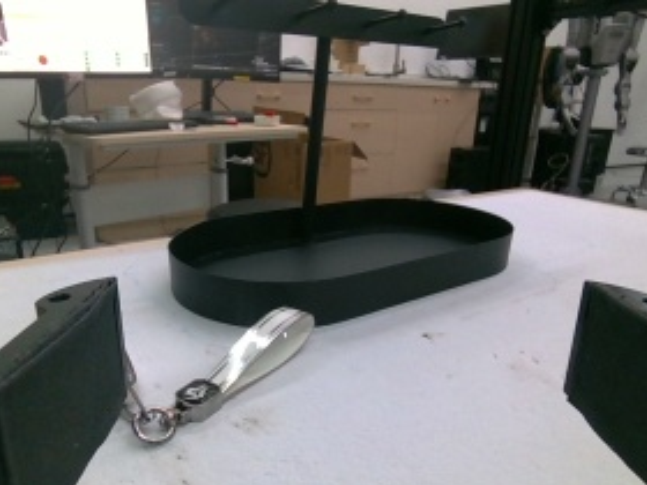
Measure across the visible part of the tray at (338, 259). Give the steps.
True size ~ 25.1 cm
Edges: (171, 283), (508, 241)
Apparent size = sqrt((508 - 171)**2 + (283 - 241)**2) = 340 px
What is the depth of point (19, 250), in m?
1.530
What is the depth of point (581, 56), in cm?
295.9
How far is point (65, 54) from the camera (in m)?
1.519
